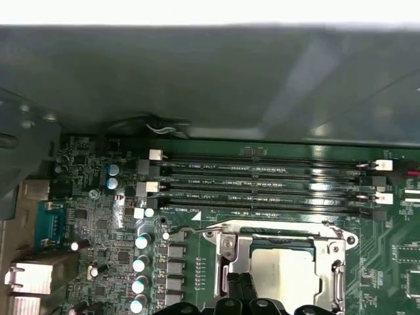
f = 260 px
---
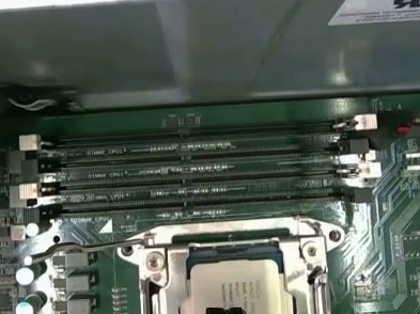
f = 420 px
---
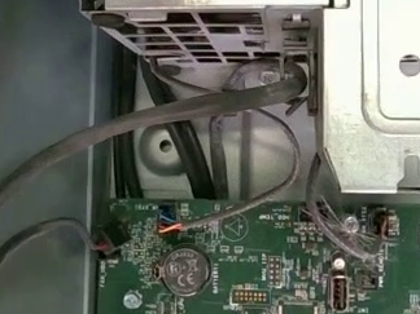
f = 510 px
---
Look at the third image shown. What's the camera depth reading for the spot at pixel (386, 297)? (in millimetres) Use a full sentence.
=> The range from the camera to the spot at pixel (386, 297) is 214 mm.
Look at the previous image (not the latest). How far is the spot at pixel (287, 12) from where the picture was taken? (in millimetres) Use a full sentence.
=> Measured from the camera, the spot at pixel (287, 12) is 87 mm away.
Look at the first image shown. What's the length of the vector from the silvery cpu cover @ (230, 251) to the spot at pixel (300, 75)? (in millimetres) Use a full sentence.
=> The straight-line distance between the silvery cpu cover @ (230, 251) and the spot at pixel (300, 75) is 125 mm.
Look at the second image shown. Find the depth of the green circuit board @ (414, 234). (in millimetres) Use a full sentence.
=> The range from the camera to the green circuit board @ (414, 234) is 196 mm.
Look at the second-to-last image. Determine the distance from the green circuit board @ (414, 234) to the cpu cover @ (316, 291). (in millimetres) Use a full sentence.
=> The vector from the green circuit board @ (414, 234) to the cpu cover @ (316, 291) has a length of 53 mm.
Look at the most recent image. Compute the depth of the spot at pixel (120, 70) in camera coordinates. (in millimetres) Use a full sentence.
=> From the lens, the spot at pixel (120, 70) is about 244 mm away.
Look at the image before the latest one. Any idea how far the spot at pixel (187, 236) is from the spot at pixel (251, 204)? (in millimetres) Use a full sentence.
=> The 3D distance between the spot at pixel (187, 236) and the spot at pixel (251, 204) comes to 32 mm.
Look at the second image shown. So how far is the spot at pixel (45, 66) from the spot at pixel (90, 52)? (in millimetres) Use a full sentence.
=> Measured point to point, the spot at pixel (45, 66) and the spot at pixel (90, 52) are 24 mm apart.
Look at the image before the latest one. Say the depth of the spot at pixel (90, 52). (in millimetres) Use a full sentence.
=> From the look of it, the spot at pixel (90, 52) is 115 mm from the camera.
